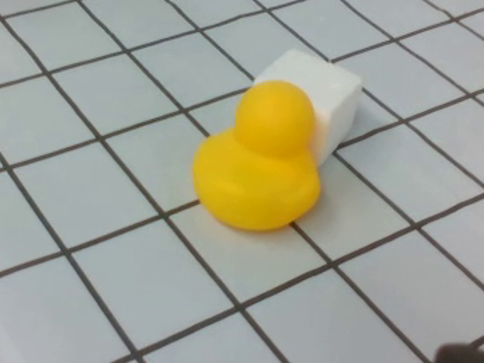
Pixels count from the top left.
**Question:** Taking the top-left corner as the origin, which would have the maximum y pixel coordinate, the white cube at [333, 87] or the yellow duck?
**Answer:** the yellow duck

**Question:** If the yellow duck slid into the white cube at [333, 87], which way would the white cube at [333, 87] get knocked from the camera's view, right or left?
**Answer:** right

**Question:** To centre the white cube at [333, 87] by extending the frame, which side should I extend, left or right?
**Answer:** right

